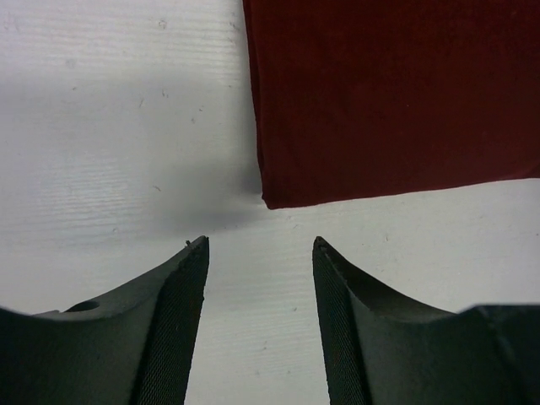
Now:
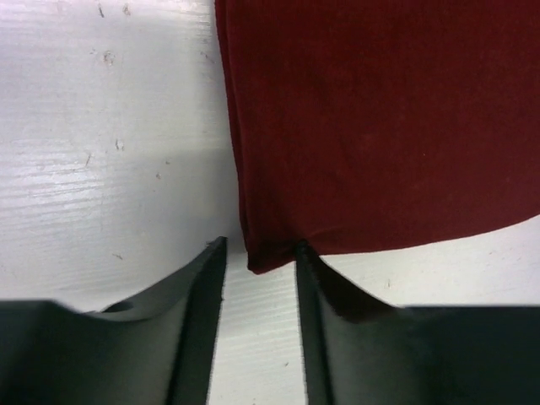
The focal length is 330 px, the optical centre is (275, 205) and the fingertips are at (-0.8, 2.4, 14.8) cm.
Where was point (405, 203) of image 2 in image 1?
[394, 149]
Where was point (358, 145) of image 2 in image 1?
[351, 93]
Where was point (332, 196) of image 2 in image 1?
[332, 141]
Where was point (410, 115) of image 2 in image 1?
[395, 70]
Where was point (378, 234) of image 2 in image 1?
[373, 180]
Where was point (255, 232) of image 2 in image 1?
[269, 167]
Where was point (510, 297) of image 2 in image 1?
[504, 265]
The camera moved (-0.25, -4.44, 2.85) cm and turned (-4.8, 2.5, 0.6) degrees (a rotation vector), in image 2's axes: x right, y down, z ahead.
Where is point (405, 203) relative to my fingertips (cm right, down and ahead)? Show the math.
In image 1: (394, 149)
Lens distortion: small
Corrected for the turn = (394, 149) rotated by (4.8, -2.5, -0.6) degrees = (379, 120)
Parallax in y = 120 - 203 = -83 px
Pixels from centre = 120 - 205 = -85 px
Depth = (focal length * move down - pixels from centre * move ahead) / parallax = (330 * (-4.44) - (-85) * 2.85) / (-83) = (-1465.2 - (-242.25)) / (-83) = -1222.95 / (-83) = 14.7 cm
Right of the camera = (x - centre x) * depth / focal length = (405 - 275) * 14.7 / 330 = 5.8 cm
Down from the camera = (y - centre y) * depth / focal length = (203 - 205) * 14.7 / 330 = -0.1 cm
From the fingertips = (right, down, depth) - fingertips = (5.8, -0.1, 14.7) - (-0.8, 2.4, 14.8) = (6.6, -2.5, -0.1) cm
Would the fingertips close on that exact spot? no
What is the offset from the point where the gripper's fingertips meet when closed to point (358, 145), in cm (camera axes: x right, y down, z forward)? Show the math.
In image 1: (351, 93)
Lens distortion: small
Corrected for the turn = (351, 93) rotated by (4.8, -2.5, -0.6) degrees = (337, 62)
Parallax in y = 62 - 145 = -83 px
Pixels from centre = 62 - 205 = -143 px
Depth = (focal length * move down - pixels from centre * move ahead) / parallax = (330 * (-4.44) - (-143) * 2.85) / (-83) = (-1465.2 - (-407.55)) / (-83) = -1057.65 / (-83) = 12.7 cm
Right of the camera = (x - centre x) * depth / focal length = (358 - 275) * 12.7 / 330 = 3.2 cm
Down from the camera = (y - centre y) * depth / focal length = (145 - 205) * 12.7 / 330 = -2.3 cm
From the fingertips = (right, down, depth) - fingertips = (3.2, -2.3, 12.7) - (-0.8, 2.4, 14.8) = (4.0, -4.7, -2.1) cm
Would the fingertips close on that exact spot? no
